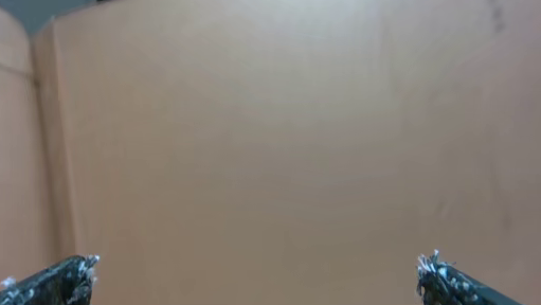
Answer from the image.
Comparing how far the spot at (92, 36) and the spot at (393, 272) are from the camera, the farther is the spot at (92, 36).
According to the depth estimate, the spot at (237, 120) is 26.0 in from the camera.
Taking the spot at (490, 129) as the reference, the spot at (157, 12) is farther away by 4.0 in.
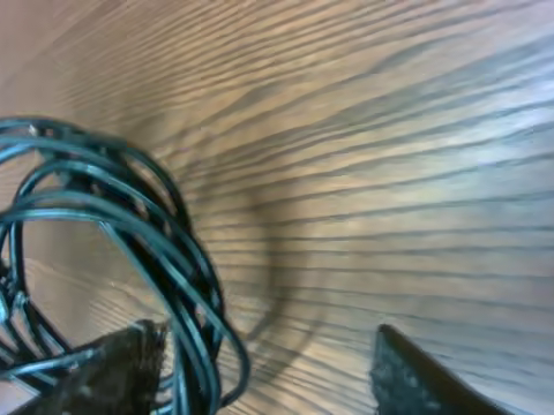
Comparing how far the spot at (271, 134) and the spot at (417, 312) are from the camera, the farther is the spot at (271, 134).
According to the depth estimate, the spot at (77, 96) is 12.1 in from the camera.
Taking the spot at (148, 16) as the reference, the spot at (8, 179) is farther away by 8.2 in.
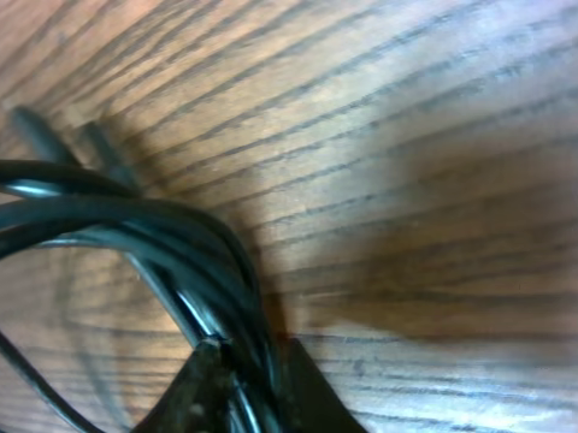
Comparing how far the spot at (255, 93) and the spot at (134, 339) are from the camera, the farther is the spot at (134, 339).
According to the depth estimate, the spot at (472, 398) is 3.9 in from the camera.
